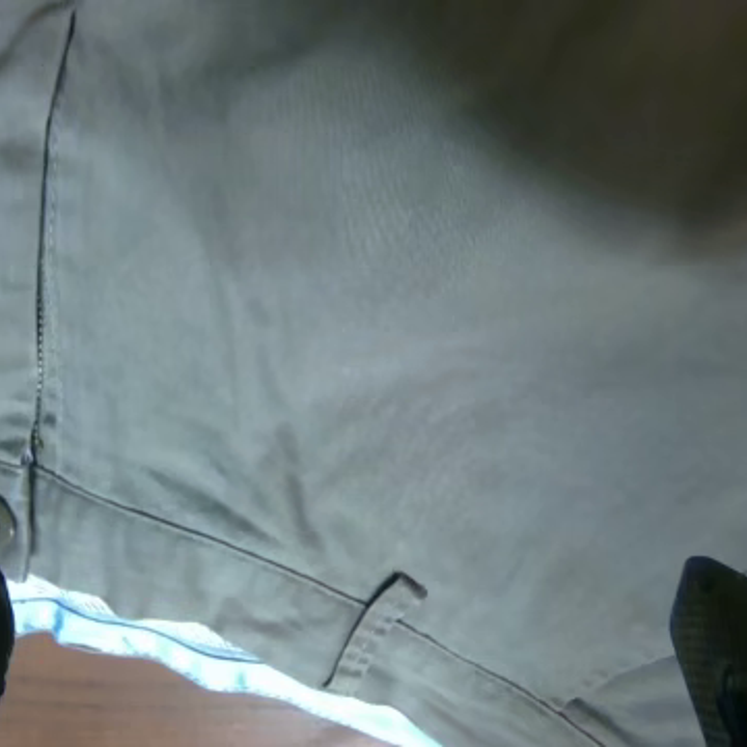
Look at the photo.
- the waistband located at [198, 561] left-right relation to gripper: Left
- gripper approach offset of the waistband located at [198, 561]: 3.5 inches
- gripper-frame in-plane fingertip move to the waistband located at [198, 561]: Left: 1.7 inches, down: 2.6 inches
